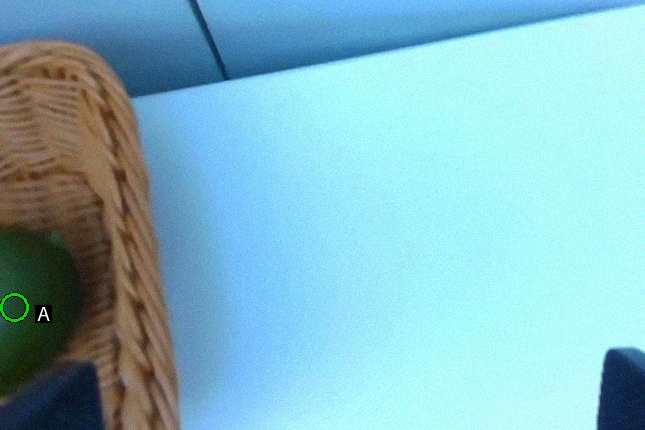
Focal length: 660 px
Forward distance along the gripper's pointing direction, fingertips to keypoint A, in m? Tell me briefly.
Roughly 0.136 meters ahead of the tips.
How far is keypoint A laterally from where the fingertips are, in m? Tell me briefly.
Should be 0.124 meters to the left.
